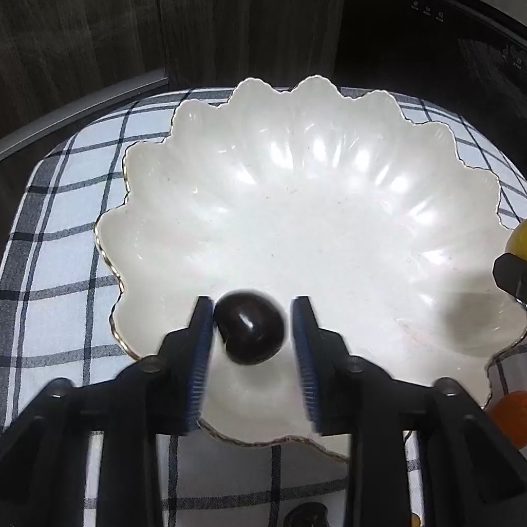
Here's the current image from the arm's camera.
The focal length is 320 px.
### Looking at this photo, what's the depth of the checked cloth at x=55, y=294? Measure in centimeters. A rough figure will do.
It's 20 centimeters away.

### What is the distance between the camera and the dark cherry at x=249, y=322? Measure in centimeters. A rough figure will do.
11 centimeters from the camera.

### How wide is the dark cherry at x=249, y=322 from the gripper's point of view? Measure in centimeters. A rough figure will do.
That'd be about 2 centimeters.

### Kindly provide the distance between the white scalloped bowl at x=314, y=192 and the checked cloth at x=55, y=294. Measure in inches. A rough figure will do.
I get 9 inches.

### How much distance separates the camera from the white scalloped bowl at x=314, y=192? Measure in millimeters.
Close to 261 millimeters.

